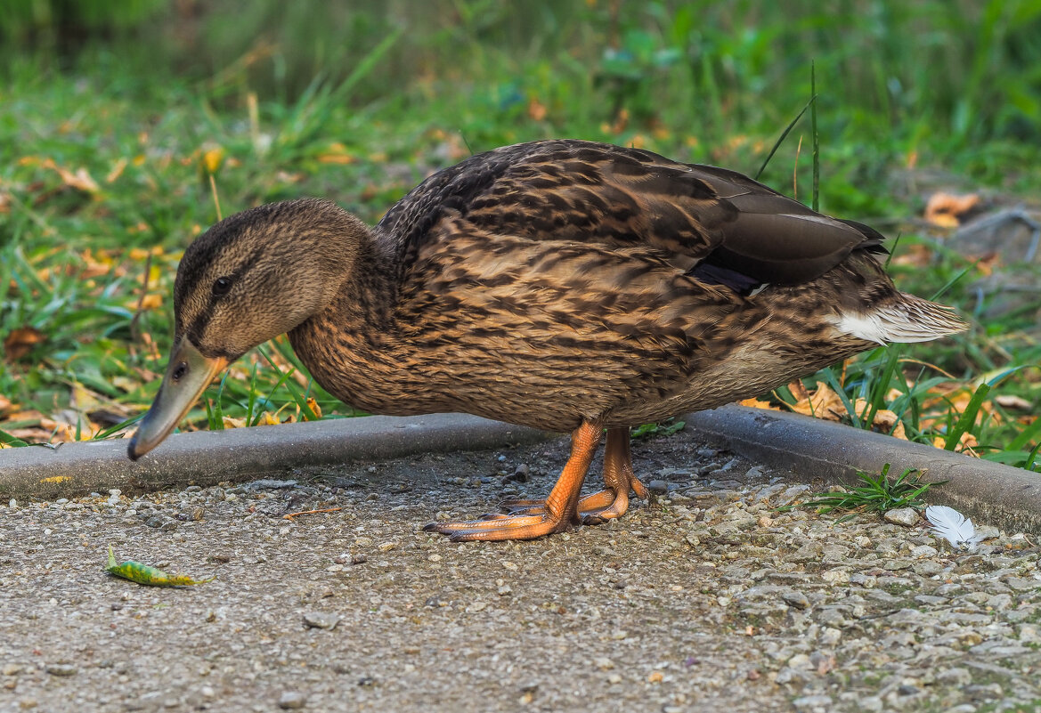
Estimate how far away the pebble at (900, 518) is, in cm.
293.0
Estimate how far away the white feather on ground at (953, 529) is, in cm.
283.0
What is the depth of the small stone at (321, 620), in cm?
243.6
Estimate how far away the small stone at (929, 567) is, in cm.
266.6
